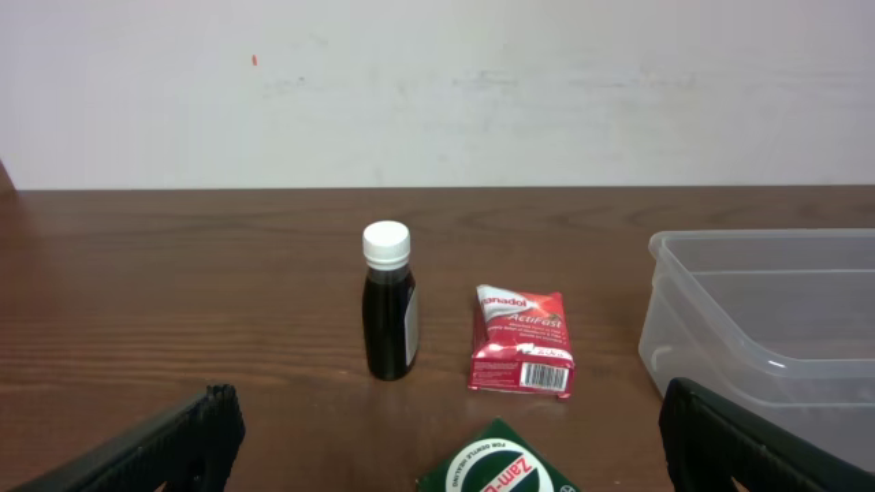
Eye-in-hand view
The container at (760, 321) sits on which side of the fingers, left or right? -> Right.
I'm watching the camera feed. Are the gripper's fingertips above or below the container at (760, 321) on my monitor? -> Below.
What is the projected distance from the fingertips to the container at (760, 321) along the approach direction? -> 203 mm.
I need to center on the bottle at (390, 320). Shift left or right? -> Left.
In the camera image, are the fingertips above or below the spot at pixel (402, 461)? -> Above.
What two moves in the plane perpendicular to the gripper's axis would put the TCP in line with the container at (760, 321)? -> Right 242 mm; down 124 mm.
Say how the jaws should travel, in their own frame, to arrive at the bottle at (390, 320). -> Left 33 mm; down 100 mm; forward 171 mm.
